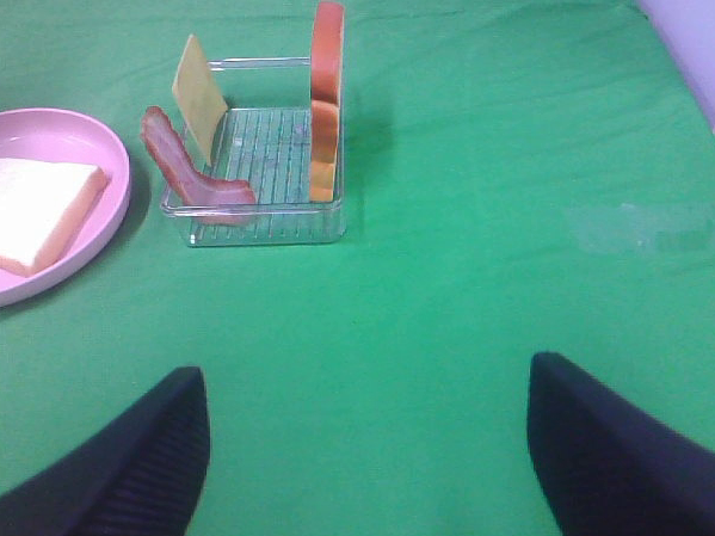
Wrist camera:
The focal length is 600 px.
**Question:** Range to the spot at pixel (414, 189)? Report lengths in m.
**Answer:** 0.501 m

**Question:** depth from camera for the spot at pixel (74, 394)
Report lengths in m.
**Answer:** 0.391 m

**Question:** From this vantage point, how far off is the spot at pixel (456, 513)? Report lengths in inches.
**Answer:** 13.3 in

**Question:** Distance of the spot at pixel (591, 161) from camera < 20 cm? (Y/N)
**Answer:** N

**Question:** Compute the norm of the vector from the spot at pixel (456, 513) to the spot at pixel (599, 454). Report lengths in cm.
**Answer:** 27.0 cm

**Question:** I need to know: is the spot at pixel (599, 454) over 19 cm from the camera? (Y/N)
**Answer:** N

